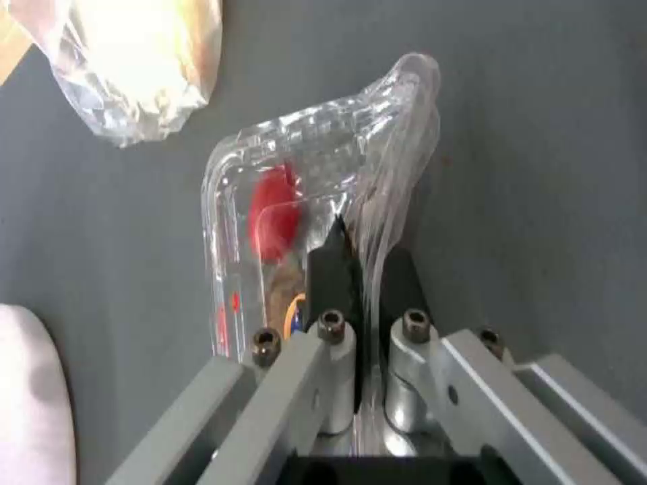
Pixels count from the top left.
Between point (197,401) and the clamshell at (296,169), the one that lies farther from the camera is the clamshell at (296,169).
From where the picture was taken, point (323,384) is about 0.084 metres away.
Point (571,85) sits 0.107 metres from the camera.
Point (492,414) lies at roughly 0.065 metres from the camera.
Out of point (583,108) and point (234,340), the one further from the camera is point (234,340).
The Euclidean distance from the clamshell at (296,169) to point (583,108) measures 0.103 metres.
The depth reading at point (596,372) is 0.102 metres.
